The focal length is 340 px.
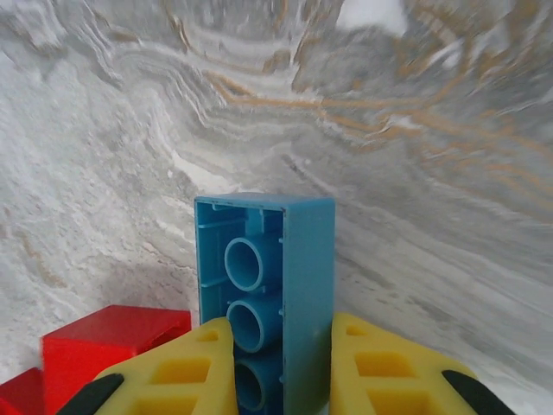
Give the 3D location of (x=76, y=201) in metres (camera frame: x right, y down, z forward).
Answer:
(-0.085, -0.003, 0.142)

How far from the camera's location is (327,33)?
0.108 m

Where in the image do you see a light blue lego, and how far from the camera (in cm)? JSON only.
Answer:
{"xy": [289, 259], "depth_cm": 7.1}

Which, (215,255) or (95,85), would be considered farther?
(95,85)

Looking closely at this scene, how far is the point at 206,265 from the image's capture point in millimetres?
89

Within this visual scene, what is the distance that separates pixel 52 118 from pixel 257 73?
0.093 m

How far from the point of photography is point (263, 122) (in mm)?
116

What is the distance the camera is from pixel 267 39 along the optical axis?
114 millimetres

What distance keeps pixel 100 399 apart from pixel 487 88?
119 millimetres

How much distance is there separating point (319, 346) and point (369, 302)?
1.68 inches

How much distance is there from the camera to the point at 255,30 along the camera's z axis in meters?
0.115

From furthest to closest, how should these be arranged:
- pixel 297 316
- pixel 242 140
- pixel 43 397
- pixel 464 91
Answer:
pixel 43 397, pixel 242 140, pixel 464 91, pixel 297 316

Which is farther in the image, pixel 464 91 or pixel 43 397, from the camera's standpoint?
pixel 43 397

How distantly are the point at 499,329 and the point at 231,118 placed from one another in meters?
0.109

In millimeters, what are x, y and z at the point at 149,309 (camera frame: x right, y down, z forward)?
(-51, 40, 134)

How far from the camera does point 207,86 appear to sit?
121 millimetres

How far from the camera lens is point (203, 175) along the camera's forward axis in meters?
0.124

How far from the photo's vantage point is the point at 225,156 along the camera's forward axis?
121 mm
